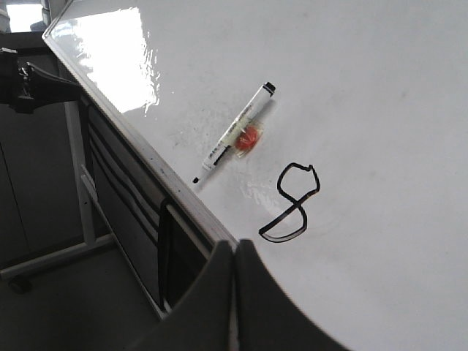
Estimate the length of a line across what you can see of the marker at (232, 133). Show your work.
True span ≈ 14.1 cm
Endpoints: (193, 182), (272, 84)
Apparent span = sqrt((272 - 193)^2 + (182 - 84)^2) = 126 px
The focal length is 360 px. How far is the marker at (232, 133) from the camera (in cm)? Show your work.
Distance = focal length * true span / apparent span = 360 * 14.1 / 126 = 40.3 cm
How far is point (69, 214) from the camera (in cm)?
120.9
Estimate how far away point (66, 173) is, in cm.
112.0
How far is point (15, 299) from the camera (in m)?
1.200
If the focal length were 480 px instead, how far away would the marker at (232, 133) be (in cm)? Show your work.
Distance = focal length * true span / apparent span = 480 * 14.1 / 126 = 53.7 cm
